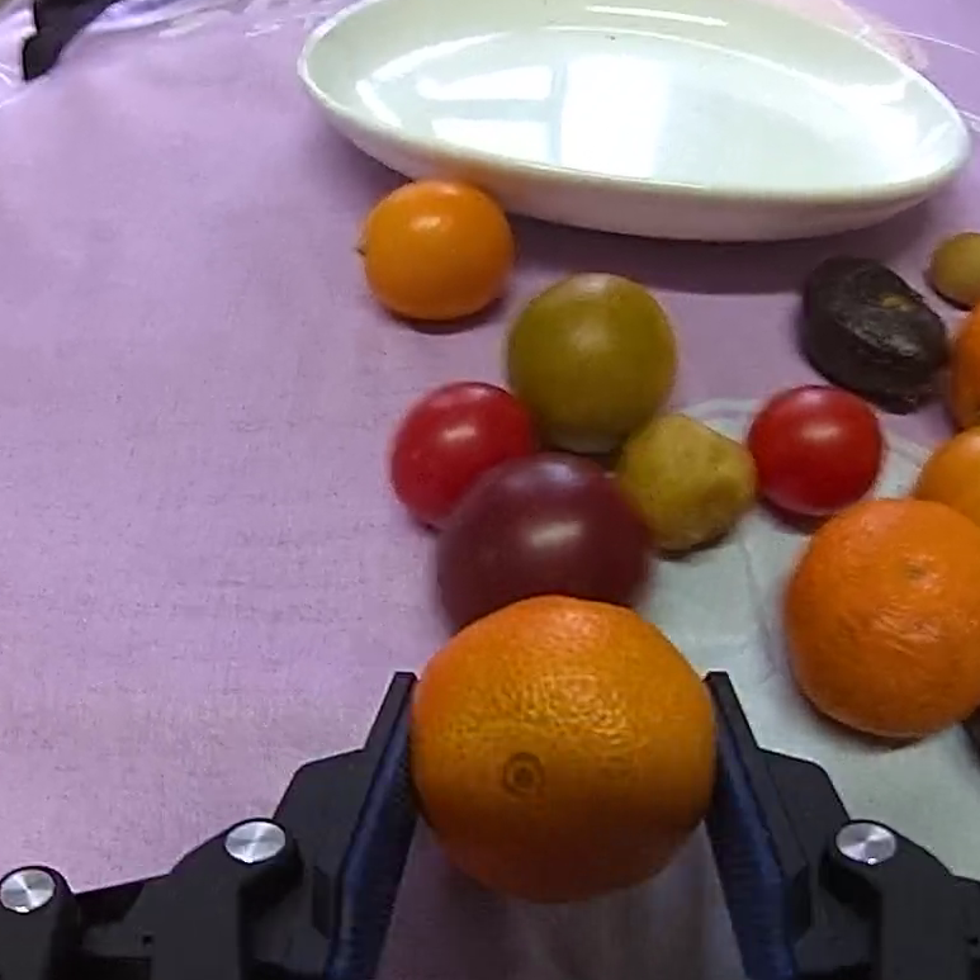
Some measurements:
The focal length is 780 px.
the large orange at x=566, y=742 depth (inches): 4
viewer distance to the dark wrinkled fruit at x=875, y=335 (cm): 18
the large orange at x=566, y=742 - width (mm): 40
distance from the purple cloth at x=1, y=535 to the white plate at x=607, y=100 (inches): 10
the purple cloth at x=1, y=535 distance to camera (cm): 15
